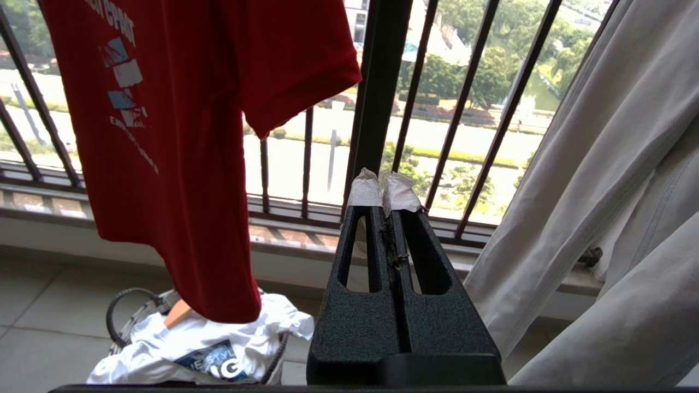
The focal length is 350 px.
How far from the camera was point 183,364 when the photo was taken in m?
0.706

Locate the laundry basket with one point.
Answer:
(134,316)

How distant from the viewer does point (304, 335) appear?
2.613 ft

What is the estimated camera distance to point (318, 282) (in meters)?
1.275
